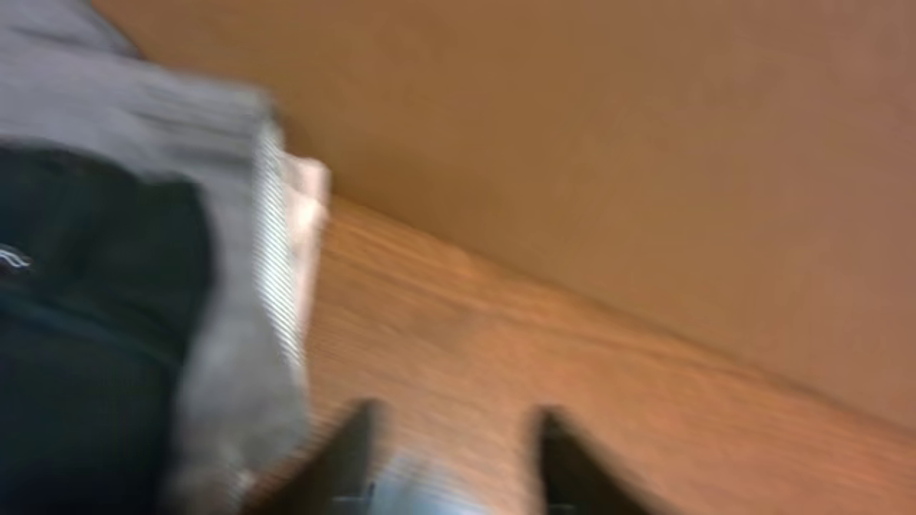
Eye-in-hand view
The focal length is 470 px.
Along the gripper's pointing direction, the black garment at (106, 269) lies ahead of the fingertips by 72 millimeters.
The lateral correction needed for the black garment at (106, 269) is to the left.
